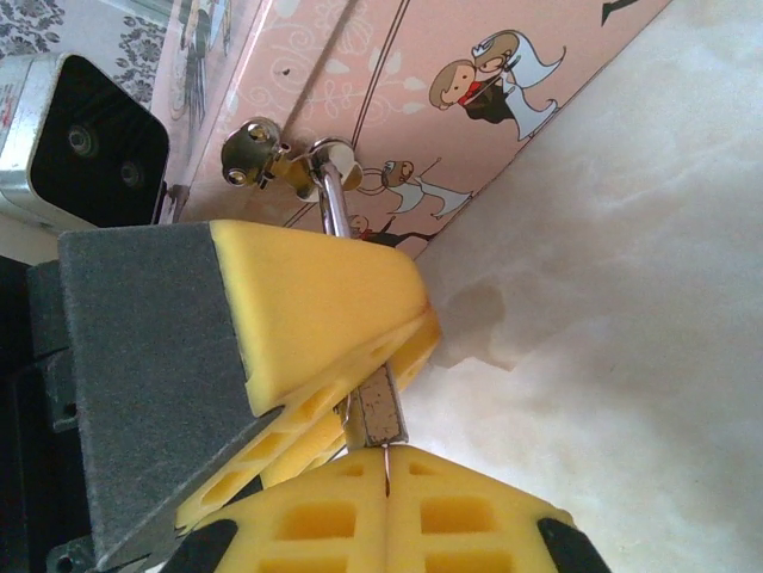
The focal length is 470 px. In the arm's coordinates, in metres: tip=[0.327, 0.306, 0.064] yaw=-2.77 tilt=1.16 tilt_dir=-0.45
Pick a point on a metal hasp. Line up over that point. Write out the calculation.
Metal hasp: pixel (255, 151)
Where the gripper would land: (384, 468)
Offset right in the picture ≈ -0.019 m
Offset up in the picture ≈ 0.075 m
Picture right, in the arm's axes = (cos(yaw), sin(yaw)) = (cos(-2.77), sin(-2.77)) = (-0.932, -0.363)
Picture up, in the arm's axes = (-sin(yaw), cos(yaw)) = (0.363, -0.932)
Move = offset right · picture right + offset up · picture up = -0.019 · (-0.932, -0.363) + 0.075 · (0.363, -0.932) = (0.045, -0.063) m
Target = tip + move = (0.327, 0.306) + (0.045, -0.063) = (0.372, 0.243) m
Distance to move = √(0.045² + (-0.063)²) = 0.077 m
Lined up before moving (within 0.02 m)? 0.077 ≥ 0.02, so no
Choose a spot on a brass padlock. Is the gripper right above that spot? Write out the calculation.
Brass padlock: pixel (379, 406)
Where the gripper would land: (384, 468)
Offset right in the picture ≈ 0.004 m
Offset up in the picture ≈ 0.012 m
Picture right, in the arm's axes = (cos(yaw), sin(yaw)) = (cos(-2.77), sin(-2.77)) = (-0.932, -0.363)
Picture up, in the arm's axes = (-sin(yaw), cos(yaw)) = (0.363, -0.932)
Move = offset right · picture right + offset up · picture up = 0.004 · (-0.932, -0.363) + 0.012 · (0.363, -0.932) = (0.001, -0.013) m
Target = tip + move = (0.327, 0.306) + (0.001, -0.013) = (0.328, 0.293) m
Distance to move = √(0.001² + (-0.013)²) = 0.013 m
Lined up (within 0.02 m)? 0.013 < 0.02, so yes
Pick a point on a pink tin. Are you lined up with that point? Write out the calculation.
Pink tin: pixel (477, 96)
Where the gripper would land: (384, 468)
Offset right in the picture ≈ 0.012 m
Offset up in the picture ≈ 0.091 m
Picture right, in the arm's axes = (cos(yaw), sin(yaw)) = (cos(-2.77), sin(-2.77)) = (-0.932, -0.363)
Picture up, in the arm's axes = (-sin(yaw), cos(yaw)) = (0.363, -0.932)
Move = offset right · picture right + offset up · picture up = 0.012 · (-0.932, -0.363) + 0.091 · (0.363, -0.932) = (0.022, -0.089) m
Target = tip + move = (0.327, 0.306) + (0.022, -0.089) = (0.349, 0.217) m
Distance to move = √(0.022² + (-0.089)²) = 0.092 m
Lined up (within 0.02 m)? 0.092 ≥ 0.02, so no
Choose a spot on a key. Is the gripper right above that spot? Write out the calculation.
Key: pixel (386, 460)
Where the gripper would land: (384, 468)
Offset right in the picture ≈ 0.011 m
Offset up in the picture ≈ 0.002 m
Picture right, in the arm's axes = (cos(yaw), sin(yaw)) = (cos(-2.77), sin(-2.77)) = (-0.932, -0.363)
Picture up, in the arm's axes = (-sin(yaw), cos(yaw)) = (0.363, -0.932)
Move = offset right · picture right + offset up · picture up = 0.011 · (-0.932, -0.363) + 0.002 · (0.363, -0.932) = (-0.010, -0.006) m
Target = tip + move = (0.327, 0.306) + (-0.010, -0.006) = (0.317, 0.300) m
Distance to move = √((-0.010)² + (-0.006)²) = 0.012 m
Lined up (within 0.02 m)? 0.012 < 0.02, so yes
